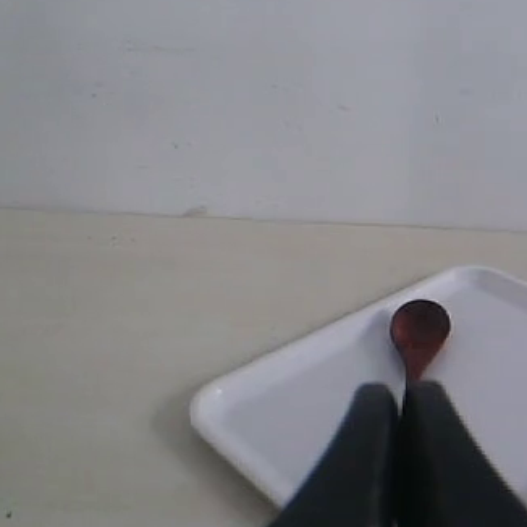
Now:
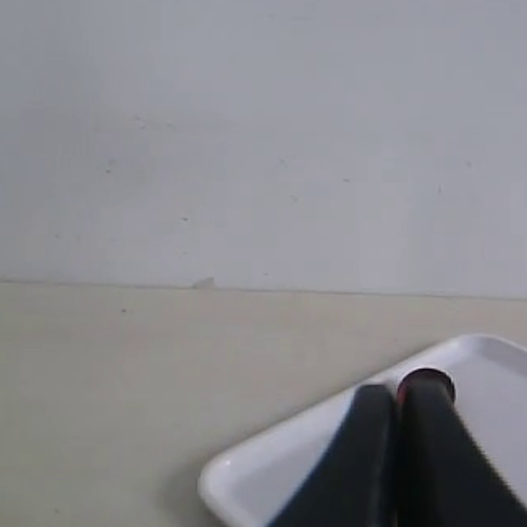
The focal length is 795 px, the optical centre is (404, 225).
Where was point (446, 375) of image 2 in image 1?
[442, 307]
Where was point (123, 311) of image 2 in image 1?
[113, 238]
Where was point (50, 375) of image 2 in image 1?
[39, 302]
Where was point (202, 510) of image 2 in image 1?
[195, 437]
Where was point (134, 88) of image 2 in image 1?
[120, 6]
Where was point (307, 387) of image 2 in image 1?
[301, 316]
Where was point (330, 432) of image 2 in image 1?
[324, 361]
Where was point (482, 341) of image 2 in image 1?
[478, 273]
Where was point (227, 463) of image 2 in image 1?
[219, 391]
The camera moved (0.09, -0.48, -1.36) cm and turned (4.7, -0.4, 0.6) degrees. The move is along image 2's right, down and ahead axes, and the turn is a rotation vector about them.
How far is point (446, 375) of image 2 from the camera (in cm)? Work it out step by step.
Same point in image 1: (442, 307)
Lens distortion: small
Without the rotation = (442, 307) rotated by (-4.7, 0.4, -0.6) degrees = (449, 373)
Disparity in x = 449 - 446 = 3 px, too small to triangulate
Depth by eye ~ 57.1 cm
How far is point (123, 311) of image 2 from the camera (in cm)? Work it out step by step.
Same point in image 1: (113, 238)
Lens distortion: small
Without the rotation = (113, 238) rotated by (-4.7, 0.4, -0.6) degrees = (118, 306)
Disparity in x = 118 - 123 = -5 px, too small to triangulate
Depth by eye ~ 66.9 cm
